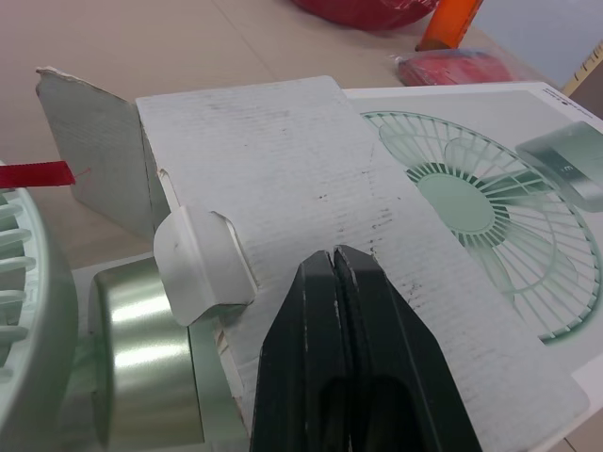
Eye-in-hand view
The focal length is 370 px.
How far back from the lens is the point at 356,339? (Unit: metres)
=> 0.066 metres
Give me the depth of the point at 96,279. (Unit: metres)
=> 0.123 metres
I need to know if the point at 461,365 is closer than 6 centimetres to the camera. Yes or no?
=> no
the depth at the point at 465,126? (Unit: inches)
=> 6.9 inches
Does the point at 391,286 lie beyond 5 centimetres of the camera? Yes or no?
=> yes
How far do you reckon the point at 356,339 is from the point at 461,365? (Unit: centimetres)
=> 4.7 centimetres
